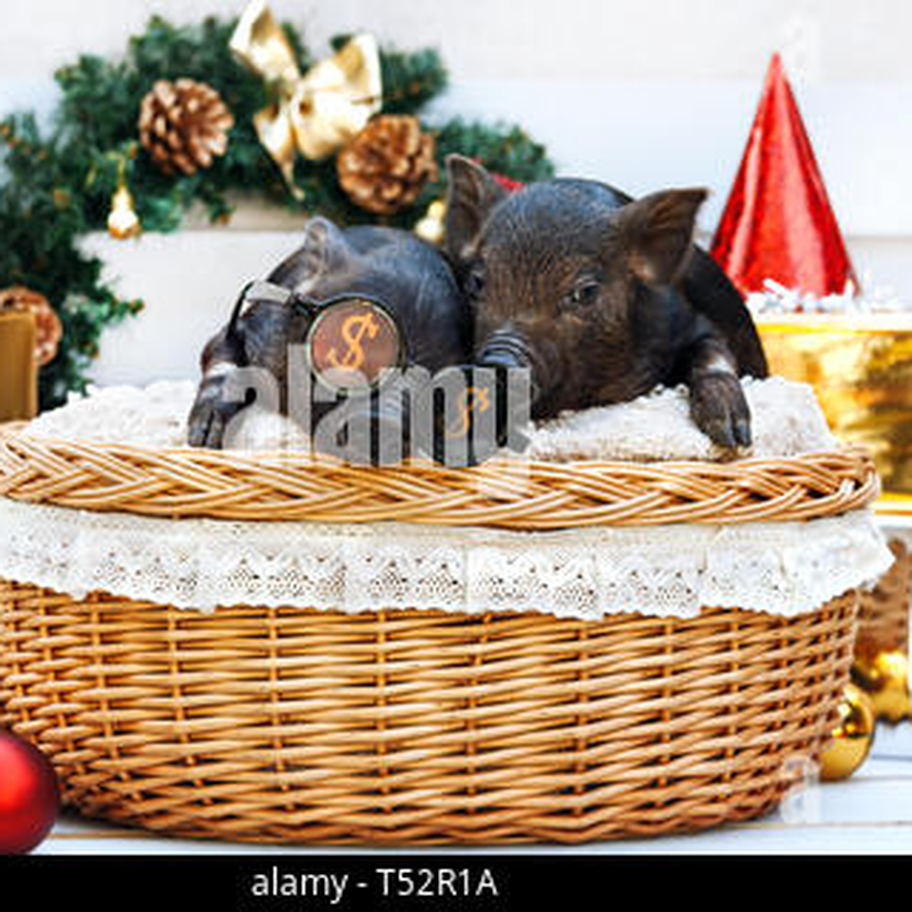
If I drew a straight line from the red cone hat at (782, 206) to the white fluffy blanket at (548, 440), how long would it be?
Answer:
0.49 m.
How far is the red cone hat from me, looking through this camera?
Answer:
1.63 m.
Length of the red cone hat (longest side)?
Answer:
0.16 m.
